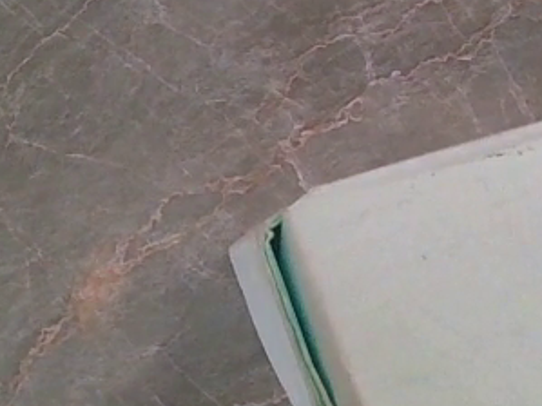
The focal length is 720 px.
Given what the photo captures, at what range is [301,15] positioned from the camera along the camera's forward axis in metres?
0.205

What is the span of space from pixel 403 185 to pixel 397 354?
0.022 meters

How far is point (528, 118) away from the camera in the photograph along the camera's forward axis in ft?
0.678

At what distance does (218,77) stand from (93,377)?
0.086 m

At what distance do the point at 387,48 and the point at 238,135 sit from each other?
0.165ft

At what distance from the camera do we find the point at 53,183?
0.635 ft

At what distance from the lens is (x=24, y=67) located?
19.7 cm

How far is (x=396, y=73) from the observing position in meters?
0.205

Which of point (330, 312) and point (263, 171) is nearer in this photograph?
point (330, 312)

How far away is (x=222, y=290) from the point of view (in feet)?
0.634

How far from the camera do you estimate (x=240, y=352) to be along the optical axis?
0.191m

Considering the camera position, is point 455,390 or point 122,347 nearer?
point 455,390

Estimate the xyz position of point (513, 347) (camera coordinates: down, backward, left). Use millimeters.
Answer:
(19, -88, -31)

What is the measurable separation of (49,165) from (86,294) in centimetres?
3.5

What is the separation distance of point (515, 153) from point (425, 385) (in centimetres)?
3.4

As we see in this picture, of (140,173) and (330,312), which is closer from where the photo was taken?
(330,312)

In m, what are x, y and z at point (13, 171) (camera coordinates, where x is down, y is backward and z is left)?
(-0.008, -0.193, 0.065)

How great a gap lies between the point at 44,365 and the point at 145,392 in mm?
26

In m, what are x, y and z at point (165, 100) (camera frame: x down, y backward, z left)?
(-0.027, -0.199, 0.028)

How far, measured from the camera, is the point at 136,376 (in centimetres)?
18.9

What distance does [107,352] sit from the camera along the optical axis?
0.189 m
